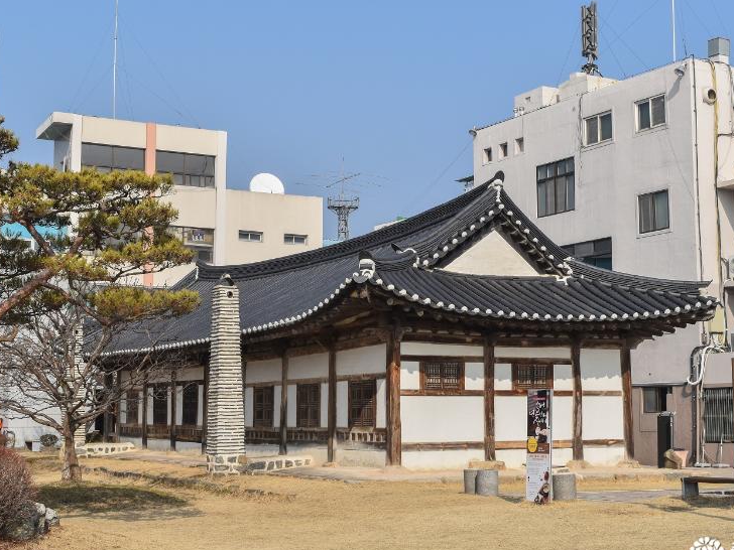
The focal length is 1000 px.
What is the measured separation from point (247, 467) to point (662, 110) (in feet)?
65.7

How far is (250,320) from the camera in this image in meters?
27.9

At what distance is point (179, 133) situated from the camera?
2613 inches

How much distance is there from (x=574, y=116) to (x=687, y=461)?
14.1 meters

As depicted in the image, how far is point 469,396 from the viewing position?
77.1 feet

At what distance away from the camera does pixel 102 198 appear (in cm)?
1674

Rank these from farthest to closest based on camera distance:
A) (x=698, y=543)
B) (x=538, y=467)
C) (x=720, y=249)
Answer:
(x=720, y=249) > (x=538, y=467) > (x=698, y=543)

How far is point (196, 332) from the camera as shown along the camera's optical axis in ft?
98.6

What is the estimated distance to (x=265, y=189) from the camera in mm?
70907

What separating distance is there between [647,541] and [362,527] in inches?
180

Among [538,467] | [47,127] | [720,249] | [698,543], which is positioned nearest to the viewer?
[698,543]

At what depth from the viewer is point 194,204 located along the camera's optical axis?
66.1 meters

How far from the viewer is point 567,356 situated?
2480 cm

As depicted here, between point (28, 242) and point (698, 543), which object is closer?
point (698, 543)

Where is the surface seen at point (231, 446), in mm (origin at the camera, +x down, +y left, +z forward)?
(4072, 3212, 23596)

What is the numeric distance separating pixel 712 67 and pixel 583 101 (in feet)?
17.3

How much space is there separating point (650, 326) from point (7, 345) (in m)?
17.3

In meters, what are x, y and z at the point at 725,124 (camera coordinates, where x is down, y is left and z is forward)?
(-5.14, -12.22, 34.01)

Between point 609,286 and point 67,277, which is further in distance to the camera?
point 609,286

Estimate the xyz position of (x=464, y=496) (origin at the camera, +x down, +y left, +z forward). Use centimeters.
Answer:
(410, -180, 1845)

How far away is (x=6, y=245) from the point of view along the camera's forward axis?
17.6 metres

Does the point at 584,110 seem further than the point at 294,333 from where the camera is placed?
Yes

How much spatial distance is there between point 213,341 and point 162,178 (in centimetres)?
832
